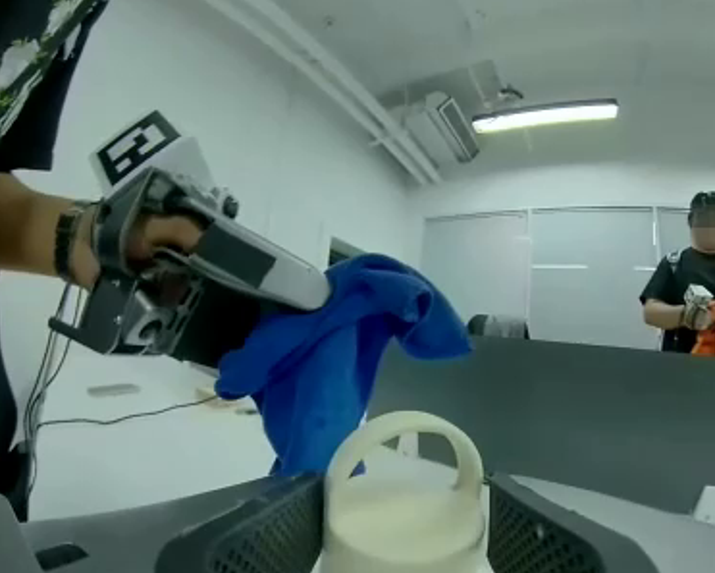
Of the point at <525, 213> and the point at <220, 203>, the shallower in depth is the point at <220, 203>.
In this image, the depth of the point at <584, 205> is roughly 2.1 m.
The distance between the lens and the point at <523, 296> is 2.4 m.
